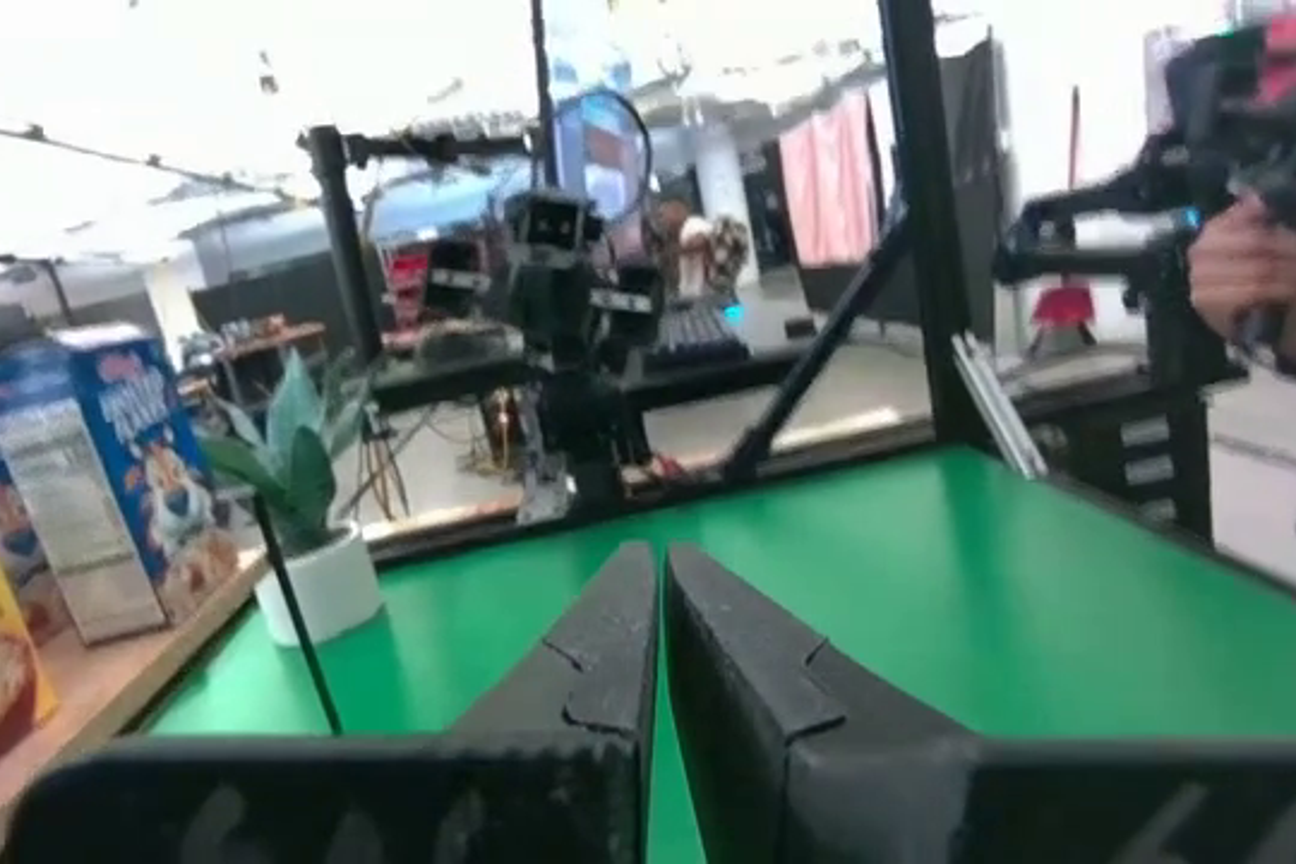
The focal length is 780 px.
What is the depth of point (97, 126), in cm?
444.8
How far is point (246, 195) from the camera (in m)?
4.801
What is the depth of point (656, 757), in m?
0.405
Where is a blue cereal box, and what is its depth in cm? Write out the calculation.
Location: (92, 428)
Endpoints: (58, 334), (165, 621)
Size in pixels = sqrt((165 - 58)^2 + (621 - 334)^2) = 306 px
Physical size: about 12.2 cm
Distance = focal length * physical size / size in pixels = 780 * 12.2 / 306 = 31.1 cm
